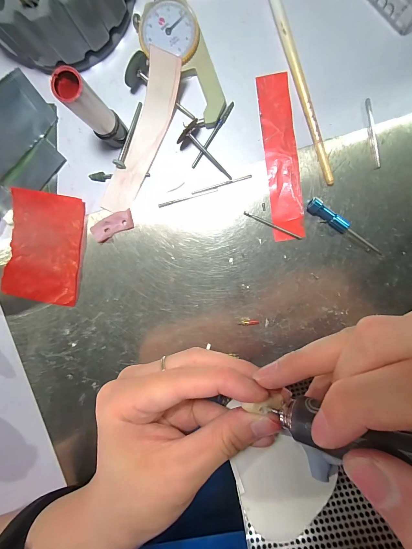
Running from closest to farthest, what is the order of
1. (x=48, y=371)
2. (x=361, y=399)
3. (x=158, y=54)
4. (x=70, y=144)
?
(x=361, y=399) → (x=158, y=54) → (x=70, y=144) → (x=48, y=371)

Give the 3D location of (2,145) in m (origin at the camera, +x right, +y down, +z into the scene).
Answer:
(-0.149, -0.095, 0.188)

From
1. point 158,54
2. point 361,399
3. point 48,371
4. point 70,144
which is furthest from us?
point 48,371

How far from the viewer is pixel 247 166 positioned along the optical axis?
17.8 centimetres

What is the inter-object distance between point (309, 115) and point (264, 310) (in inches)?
5.29

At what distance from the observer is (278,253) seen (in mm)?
183

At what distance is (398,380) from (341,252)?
0.373 feet

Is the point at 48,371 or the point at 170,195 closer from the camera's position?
the point at 170,195

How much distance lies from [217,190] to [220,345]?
0.375ft

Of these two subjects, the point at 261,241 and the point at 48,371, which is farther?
the point at 48,371

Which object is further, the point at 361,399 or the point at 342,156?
the point at 342,156

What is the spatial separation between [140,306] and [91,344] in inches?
2.05

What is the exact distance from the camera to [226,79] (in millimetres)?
172

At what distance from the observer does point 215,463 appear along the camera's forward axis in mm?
136

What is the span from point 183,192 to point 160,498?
0.595 ft

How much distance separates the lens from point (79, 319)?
200 millimetres

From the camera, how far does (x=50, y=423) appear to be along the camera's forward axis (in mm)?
216

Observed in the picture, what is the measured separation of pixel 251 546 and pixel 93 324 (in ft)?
0.593

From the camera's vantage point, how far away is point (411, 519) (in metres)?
0.076

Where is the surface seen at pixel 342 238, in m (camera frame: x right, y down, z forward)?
(0.096, -0.026, 0.180)

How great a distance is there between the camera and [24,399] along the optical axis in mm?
214

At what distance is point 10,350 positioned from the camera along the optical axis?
0.209 m

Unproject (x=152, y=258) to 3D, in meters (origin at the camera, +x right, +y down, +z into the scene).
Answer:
(-0.040, -0.012, 0.191)
